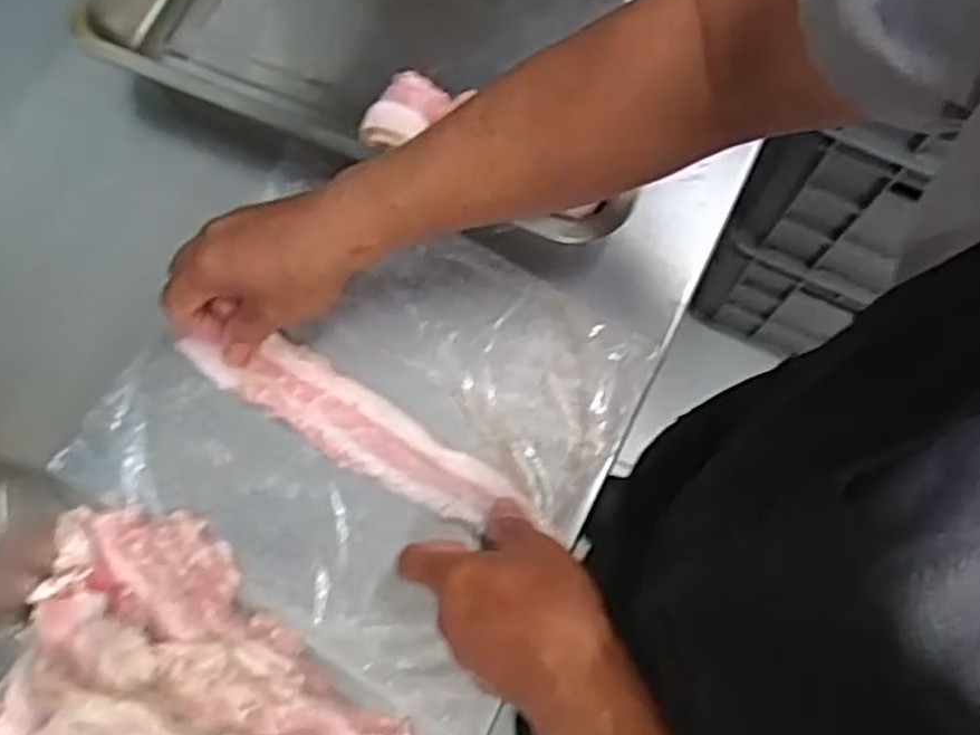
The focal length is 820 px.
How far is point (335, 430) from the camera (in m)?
0.490
